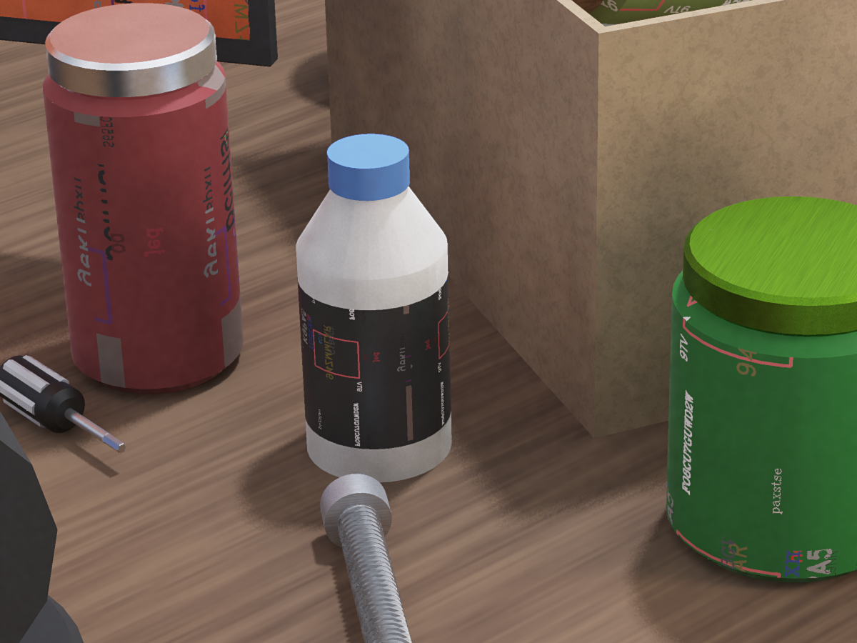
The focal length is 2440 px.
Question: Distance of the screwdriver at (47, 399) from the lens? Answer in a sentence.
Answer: The depth is 96 cm.

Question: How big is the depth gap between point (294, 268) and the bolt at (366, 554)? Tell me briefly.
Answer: Approximately 23 cm.

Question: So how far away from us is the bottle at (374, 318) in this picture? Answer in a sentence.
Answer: Its depth is about 90 cm.

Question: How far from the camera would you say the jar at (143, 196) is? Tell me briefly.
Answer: Depth: 94 cm.

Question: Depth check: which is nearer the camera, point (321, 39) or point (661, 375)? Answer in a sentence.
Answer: Point (661, 375) sits closer.

